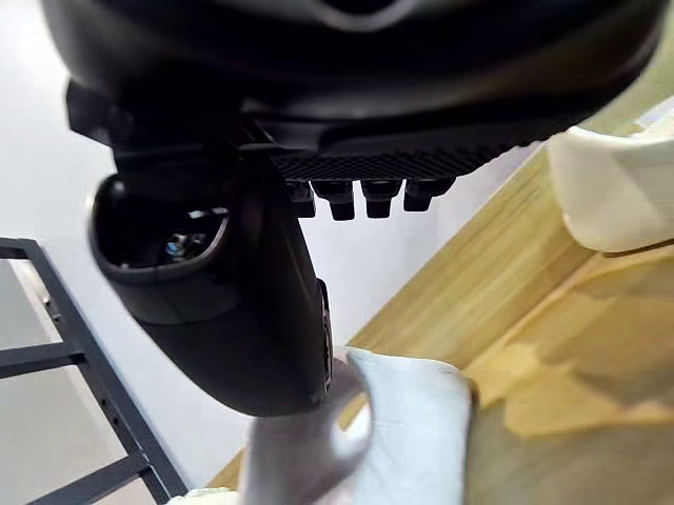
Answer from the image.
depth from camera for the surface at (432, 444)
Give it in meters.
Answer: 0.126m
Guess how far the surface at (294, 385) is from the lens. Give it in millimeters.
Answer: 87mm
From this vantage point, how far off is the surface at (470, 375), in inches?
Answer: 7.5in
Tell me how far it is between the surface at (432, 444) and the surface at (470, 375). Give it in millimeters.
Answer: 75mm
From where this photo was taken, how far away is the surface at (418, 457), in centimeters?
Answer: 12.3cm
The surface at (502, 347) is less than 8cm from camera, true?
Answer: No
